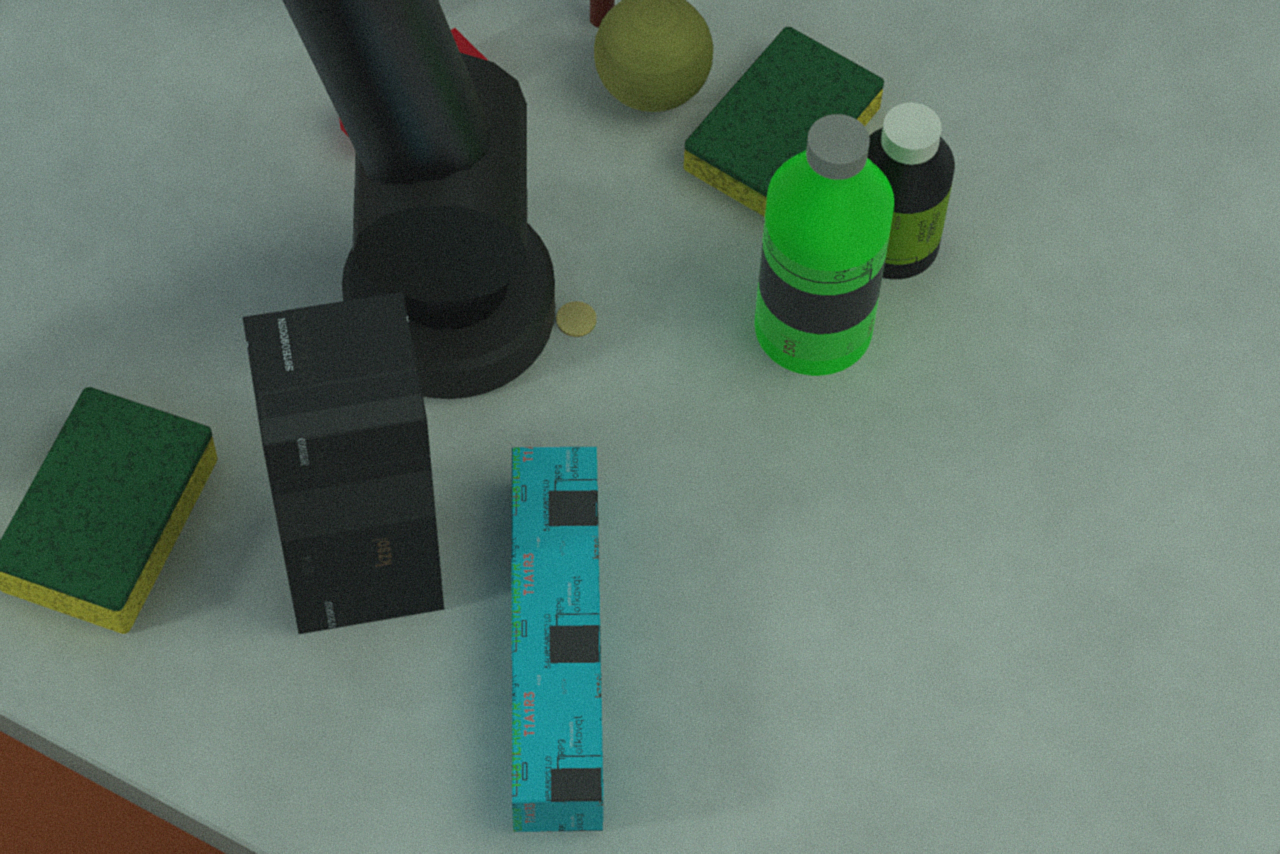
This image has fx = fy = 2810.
the box seen at x=556, y=641 depth (from camera) (feet): 4
the bottle seen at x=913, y=186 camera range (feet): 5
